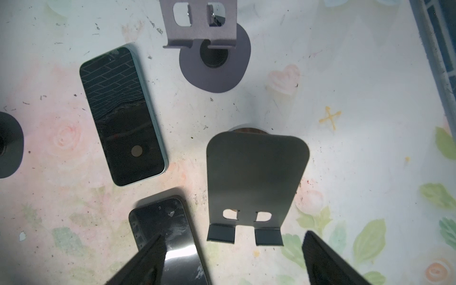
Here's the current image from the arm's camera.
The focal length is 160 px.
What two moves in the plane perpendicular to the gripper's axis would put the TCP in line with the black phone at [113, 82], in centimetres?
14.0 centimetres to the left / 6.8 centimetres up
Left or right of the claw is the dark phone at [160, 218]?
left
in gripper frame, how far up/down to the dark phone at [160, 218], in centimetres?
6.7 centimetres down
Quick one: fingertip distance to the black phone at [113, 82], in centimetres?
21.2 centimetres
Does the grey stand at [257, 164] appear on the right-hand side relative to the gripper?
yes
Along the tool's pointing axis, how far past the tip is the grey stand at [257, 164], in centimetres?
3.2 centimetres
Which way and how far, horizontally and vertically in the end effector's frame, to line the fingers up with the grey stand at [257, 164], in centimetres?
1.9 centimetres to the right / 2.9 centimetres up
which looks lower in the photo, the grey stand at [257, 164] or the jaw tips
the jaw tips
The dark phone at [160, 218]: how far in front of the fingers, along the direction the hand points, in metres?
0.075 metres
